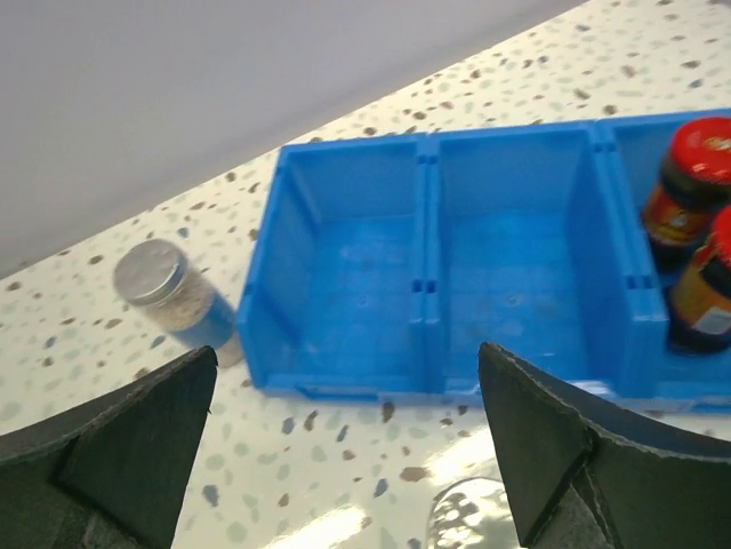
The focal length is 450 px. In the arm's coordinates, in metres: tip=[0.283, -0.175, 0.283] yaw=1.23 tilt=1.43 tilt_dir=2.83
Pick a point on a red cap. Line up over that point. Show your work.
Red cap: at (701, 142)
Where the gripper would land: (426, 482)
Error right in the image ≈ 0.235 m
Error up in the image ≈ 0.203 m
Image right, in the arm's axes = (cos(yaw), sin(yaw)) = (cos(1.23), sin(1.23)) = (0.334, 0.942)
Image up, in the arm's axes = (-sin(yaw), cos(yaw)) = (-0.942, 0.334)
Move = error right × image right + error up × image up = 0.235 × (0.334, 0.942) + 0.203 × (-0.942, 0.334) = (-0.113, 0.289) m
Goal = tip + move = (0.283, -0.175) + (-0.113, 0.289) = (0.170, 0.114) m
Distance to move = √((-0.113)² + 0.289²) = 0.310 m
Lined up already (within 0.02 m)? 0.310 ≥ 0.02, so no
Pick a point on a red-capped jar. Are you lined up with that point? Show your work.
Red-capped jar: at (691, 191)
Where the gripper would land: (426, 482)
Error right in the image ≈ 0.226 m
Error up in the image ≈ 0.177 m
Image right, in the arm's axes = (cos(yaw), sin(yaw)) = (cos(1.23), sin(1.23)) = (0.334, 0.942)
Image up, in the arm's axes = (-sin(yaw), cos(yaw)) = (-0.942, 0.334)
Move = error right × image right + error up × image up = 0.226 × (0.334, 0.942) + 0.177 × (-0.942, 0.334) = (-0.091, 0.272) m
Goal = tip + move = (0.283, -0.175) + (-0.091, 0.272) = (0.192, 0.097) m
Distance to move = √((-0.091)² + 0.272²) = 0.287 m
Lined up (within 0.02 m)? 0.287 ≥ 0.02, so no
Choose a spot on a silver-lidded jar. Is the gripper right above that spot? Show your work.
Silver-lidded jar: at (155, 279)
Where the gripper would land: (426, 482)
Error right in the image ≈ -0.188 m
Error up in the image ≈ 0.130 m
Image right, in the arm's axes = (cos(yaw), sin(yaw)) = (cos(1.23), sin(1.23)) = (0.334, 0.942)
Image up, in the arm's axes = (-sin(yaw), cos(yaw)) = (-0.942, 0.334)
Move = error right × image right + error up × image up = -0.188 × (0.334, 0.942) + 0.130 × (-0.942, 0.334) = (-0.185, -0.134) m
Goal = tip + move = (0.283, -0.175) + (-0.185, -0.134) = (0.098, -0.309) m
Distance to move = √((-0.185)² + (-0.134)²) = 0.228 m
Lined up (within 0.02 m)? 0.228 ≥ 0.02, so no
